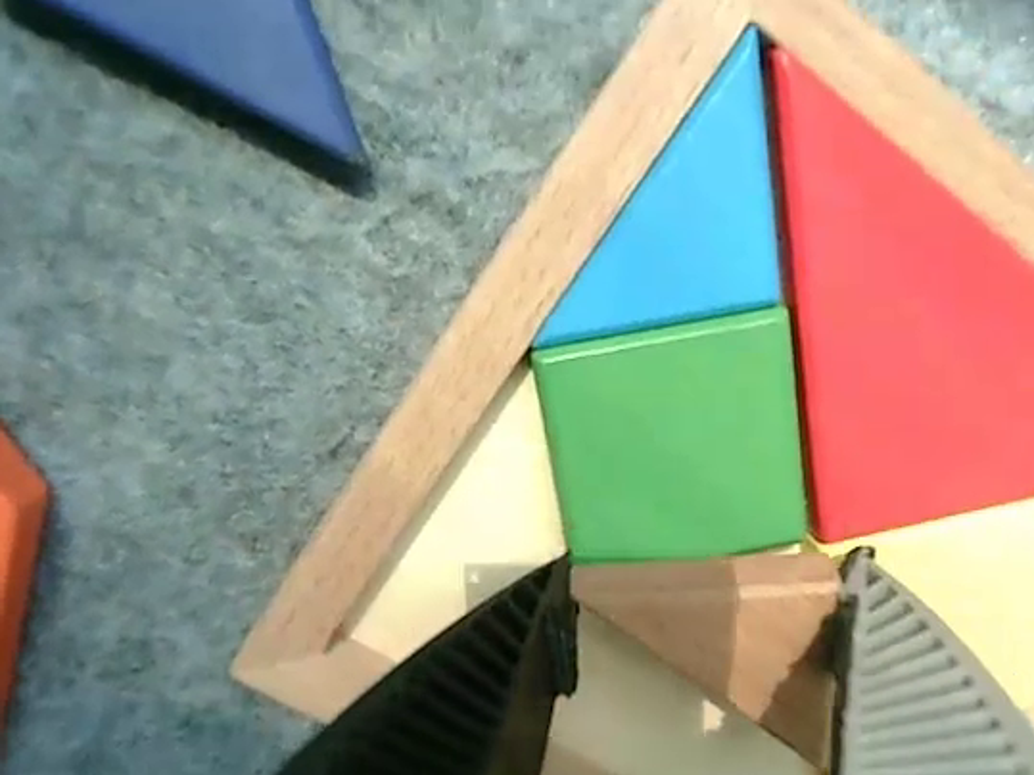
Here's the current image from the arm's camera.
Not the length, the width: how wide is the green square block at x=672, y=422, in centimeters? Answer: About 3.5 cm.
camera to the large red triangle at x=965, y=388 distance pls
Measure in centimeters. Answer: About 12.6 cm.
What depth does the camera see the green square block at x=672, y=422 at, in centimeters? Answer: About 12.0 cm.
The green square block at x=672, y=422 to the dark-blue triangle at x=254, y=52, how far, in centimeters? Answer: About 6.8 cm.
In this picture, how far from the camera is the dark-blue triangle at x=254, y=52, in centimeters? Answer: About 10.0 cm.
